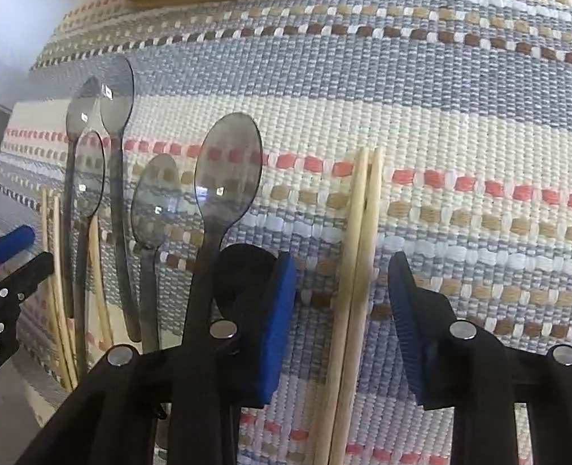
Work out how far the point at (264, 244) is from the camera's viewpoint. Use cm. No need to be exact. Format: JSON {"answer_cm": 15}
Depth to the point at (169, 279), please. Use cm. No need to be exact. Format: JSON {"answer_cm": 17}
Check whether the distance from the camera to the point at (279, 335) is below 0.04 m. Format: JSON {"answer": false}
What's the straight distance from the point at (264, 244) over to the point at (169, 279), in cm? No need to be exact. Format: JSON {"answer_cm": 6}
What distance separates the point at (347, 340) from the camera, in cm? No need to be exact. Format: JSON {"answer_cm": 14}
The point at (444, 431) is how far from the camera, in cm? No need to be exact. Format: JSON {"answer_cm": 12}
